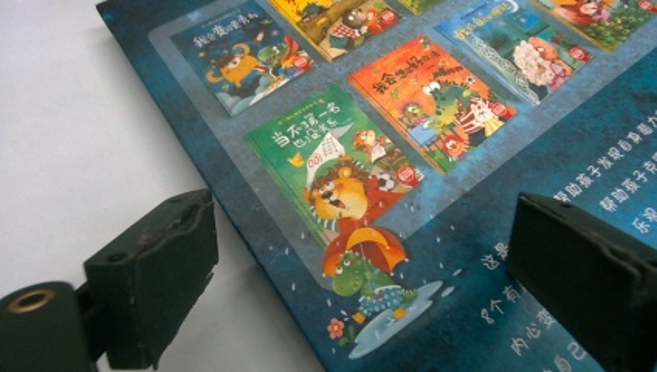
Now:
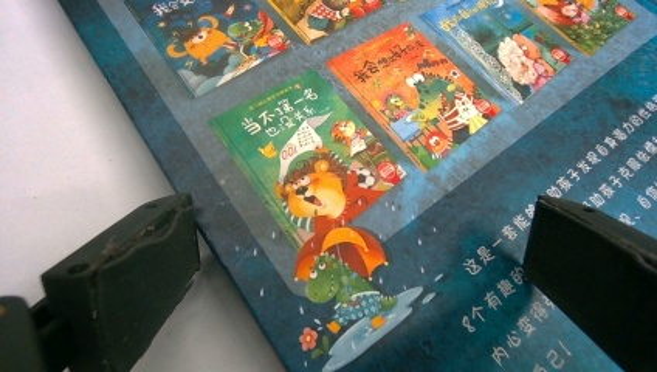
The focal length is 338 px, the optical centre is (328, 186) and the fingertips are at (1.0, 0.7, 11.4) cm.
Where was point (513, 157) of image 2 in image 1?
[530, 156]
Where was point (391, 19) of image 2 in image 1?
[407, 32]
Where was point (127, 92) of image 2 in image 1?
[174, 115]
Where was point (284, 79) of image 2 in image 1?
[309, 95]
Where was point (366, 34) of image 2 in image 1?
[384, 49]
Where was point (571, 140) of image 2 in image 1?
[591, 137]
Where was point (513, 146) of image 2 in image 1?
[530, 146]
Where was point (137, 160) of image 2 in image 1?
[184, 174]
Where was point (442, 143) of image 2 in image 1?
[458, 146]
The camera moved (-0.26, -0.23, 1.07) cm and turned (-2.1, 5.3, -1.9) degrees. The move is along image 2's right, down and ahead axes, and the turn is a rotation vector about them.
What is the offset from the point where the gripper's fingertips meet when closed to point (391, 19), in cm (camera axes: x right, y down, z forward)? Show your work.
In image 1: (407, 32)
Lens distortion: small
With the camera's turn undone = (407, 32) rotated by (2.1, -5.3, 1.9) degrees = (381, 22)
Parallax in x = 381 - 391 = -10 px
Pixels from centre = 381 - 328 = 53 px
Depth = (focal length * move right - pixels from centre * move ahead) / parallax = (338 * (-0.26) - 53 * 1.07) / (-10) = (-87.88 - 56.71) / (-10) = -144.59 / (-10) = 14.5 cm
Right of the camera = (x - centre x) * depth / focal length = (391 - 328) * 14.5 / 338 = 2.7 cm
Down from the camera = (y - centre y) * depth / focal length = (19 - 186) * 14.5 / 338 = -7.2 cm
From the fingertips = (right, down, depth) - fingertips = (2.7, -7.2, 14.5) - (1.0, 0.7, 11.4) = (1.7, -7.9, 3.1) cm
Between the fingers? no
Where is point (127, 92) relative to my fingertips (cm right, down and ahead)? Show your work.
In image 1: (174, 115)
Lens distortion: small
With the camera's turn undone = (174, 115) rotated by (2.1, -5.3, 1.9) degrees = (136, 92)
Parallax in x = 136 - 127 = 9 px, too small to triangulate
Depth: about 10.8 cm
Right of the camera = (x - centre x) * depth / focal length = (127 - 328) * 10.8 / 338 = -6.4 cm
Down from the camera = (y - centre y) * depth / focal length = (92 - 186) * 10.8 / 338 = -3.0 cm
From the fingertips = (right, down, depth) - fingertips = (-6.4, -3.0, 10.8) - (1.0, 0.7, 11.4) = (-7.4, -3.7, -0.6) cm
Between the fingers? no
